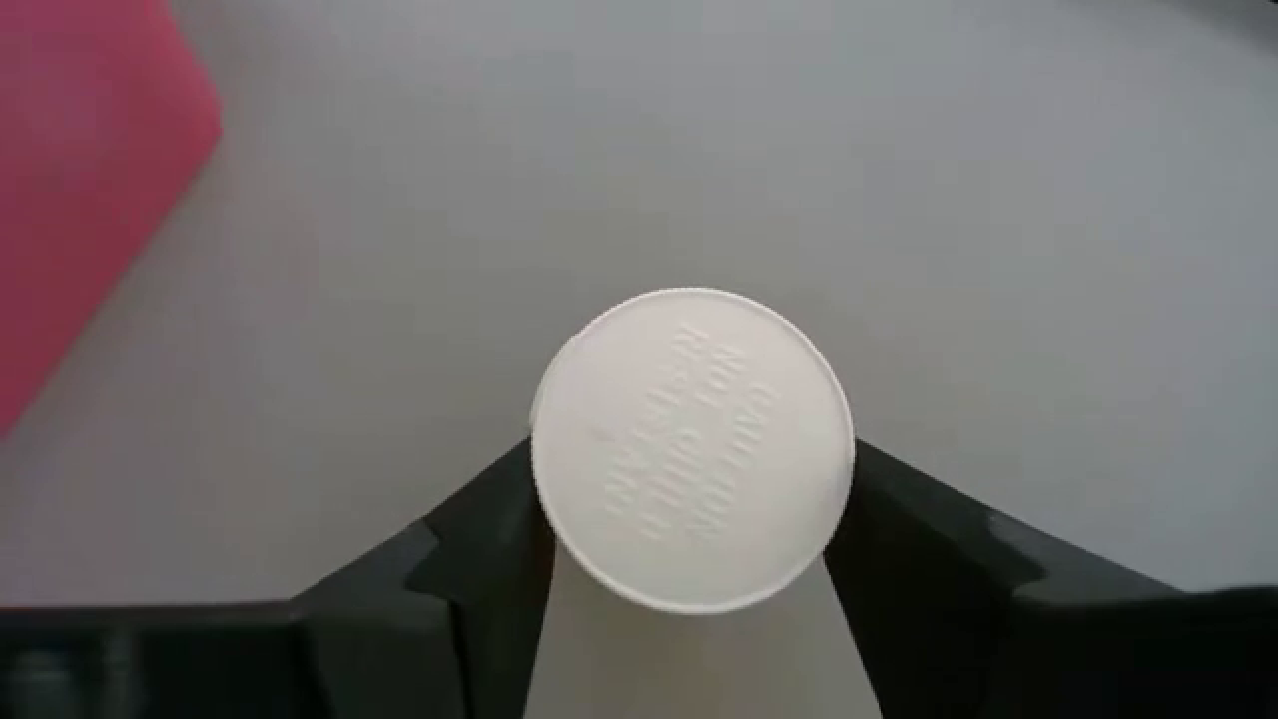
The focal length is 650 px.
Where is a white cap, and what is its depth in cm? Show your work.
Location: (693, 446)
Endpoints: (693, 290), (693, 614)
Apparent size = 614 − 290 = 324 px
Physical size ≈ 4.6 cm
Depth = focal length × physical size / apparent size = 650 × 4.6 / 324 = 9.2 cm
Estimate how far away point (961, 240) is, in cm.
17.4
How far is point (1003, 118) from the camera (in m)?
0.185
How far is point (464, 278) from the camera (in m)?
0.167
